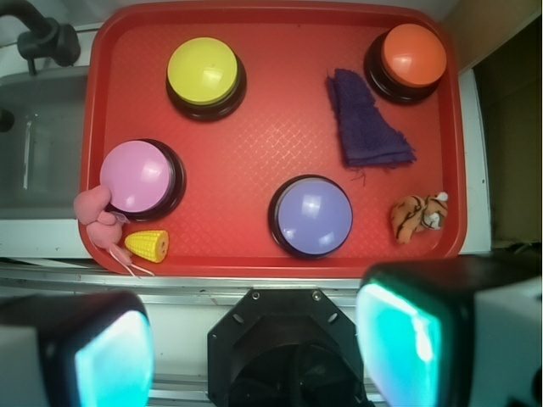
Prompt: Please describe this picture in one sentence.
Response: A red tray beside a sink holds four colored push buttons, a dark folded cloth and a few small toys, with parts of a gripper in the foreground.

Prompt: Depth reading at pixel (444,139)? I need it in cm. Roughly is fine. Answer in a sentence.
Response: Its depth is about 29 cm.

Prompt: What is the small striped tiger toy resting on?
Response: A red tray

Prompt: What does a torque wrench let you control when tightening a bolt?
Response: The torque applied

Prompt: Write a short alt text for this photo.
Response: Colorful domed buttons and small toys laid out on a tray, seen from a gripper's camera.

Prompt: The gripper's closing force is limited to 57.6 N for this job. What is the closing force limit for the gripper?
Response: 57.6 N

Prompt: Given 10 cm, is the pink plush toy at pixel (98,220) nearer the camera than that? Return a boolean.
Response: false

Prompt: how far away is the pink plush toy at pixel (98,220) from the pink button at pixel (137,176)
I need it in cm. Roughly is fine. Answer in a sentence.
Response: I get 6 cm.

